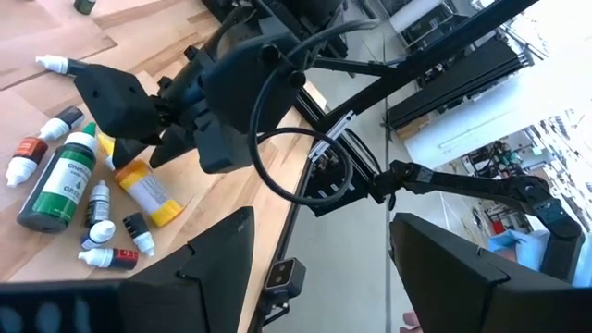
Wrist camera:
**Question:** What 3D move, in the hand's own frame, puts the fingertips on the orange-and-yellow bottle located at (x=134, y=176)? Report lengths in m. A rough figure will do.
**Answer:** 0.18 to the left, 0.06 down, 0.19 forward

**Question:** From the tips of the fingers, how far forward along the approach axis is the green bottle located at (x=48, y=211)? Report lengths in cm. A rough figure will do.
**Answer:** 12

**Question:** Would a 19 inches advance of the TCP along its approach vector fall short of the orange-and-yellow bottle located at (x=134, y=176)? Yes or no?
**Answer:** no

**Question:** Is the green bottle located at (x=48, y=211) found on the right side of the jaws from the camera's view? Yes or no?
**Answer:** no

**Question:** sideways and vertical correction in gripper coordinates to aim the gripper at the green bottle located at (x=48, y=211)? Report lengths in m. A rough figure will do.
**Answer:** 0.22 to the left, 0.06 down

